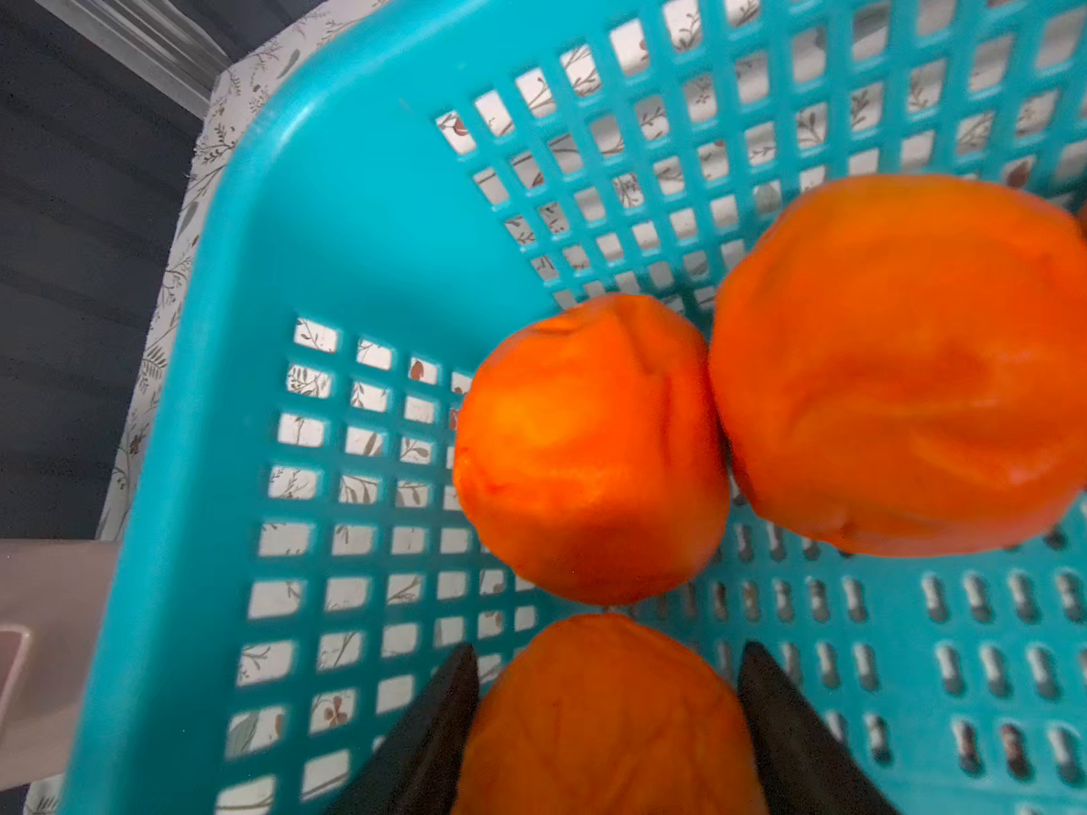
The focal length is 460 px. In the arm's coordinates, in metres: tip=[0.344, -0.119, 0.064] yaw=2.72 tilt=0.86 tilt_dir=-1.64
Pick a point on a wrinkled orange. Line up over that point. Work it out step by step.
Wrinkled orange: at (607, 735)
Where the gripper would land: (606, 665)
Offset right in the image ≈ 0.010 m
Offset up in the image ≈ -0.004 m
Image right, in the arm's axes = (cos(yaw), sin(yaw)) = (cos(2.72), sin(2.72)) = (-0.912, 0.409)
Image up, in the arm's axes = (-sin(yaw), cos(yaw)) = (-0.409, -0.912)
Move = offset right × image right + offset up × image up = 0.010 × (-0.912, 0.409) + (-0.004) × (-0.409, -0.912) = (-0.007, 0.008) m
Goal = tip + move = (0.344, -0.119) + (-0.007, 0.008) = (0.337, -0.111) m
Distance to move = √((-0.007)² + 0.008²) = 0.011 m
Lined up to begin with (within 0.02 m)? 0.011 < 0.02, so yes
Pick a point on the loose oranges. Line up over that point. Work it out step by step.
Loose oranges: at (926, 368)
Where the gripper would land: (606, 665)
Offset right in the image ≈ 0.060 m
Offset up in the image ≈ 0.043 m
Image right, in the arm's axes = (cos(yaw), sin(yaw)) = (cos(2.72), sin(2.72)) = (-0.912, 0.409)
Image up, in the arm's axes = (-sin(yaw), cos(yaw)) = (-0.409, -0.912)
Move = offset right × image right + offset up × image up = 0.060 × (-0.912, 0.409) + 0.043 × (-0.409, -0.912) = (-0.072, -0.015) m
Goal = tip + move = (0.344, -0.119) + (-0.072, -0.015) = (0.272, -0.134) m
Distance to move = √((-0.072)² + (-0.015)²) = 0.074 m
Lined up to begin with (within 0.02 m)? 0.074 ≥ 0.02, so no
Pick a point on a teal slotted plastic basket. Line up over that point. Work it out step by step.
Teal slotted plastic basket: at (185, 422)
Where the gripper would land: (606, 665)
Offset right in the image ≈ -0.060 m
Offset up in the image ≈ 0.040 m
Image right, in the arm's axes = (cos(yaw), sin(yaw)) = (cos(2.72), sin(2.72)) = (-0.912, 0.409)
Image up, in the arm's axes = (-sin(yaw), cos(yaw)) = (-0.409, -0.912)
Move = offset right × image right + offset up × image up = -0.060 × (-0.912, 0.409) + 0.040 × (-0.409, -0.912) = (0.038, -0.061) m
Goal = tip + move = (0.344, -0.119) + (0.038, -0.061) = (0.382, -0.180) m
Distance to move = √(0.038² + (-0.061)²) = 0.072 m
Lined up to begin with (within 0.02 m)? 0.072 ≥ 0.02, so no
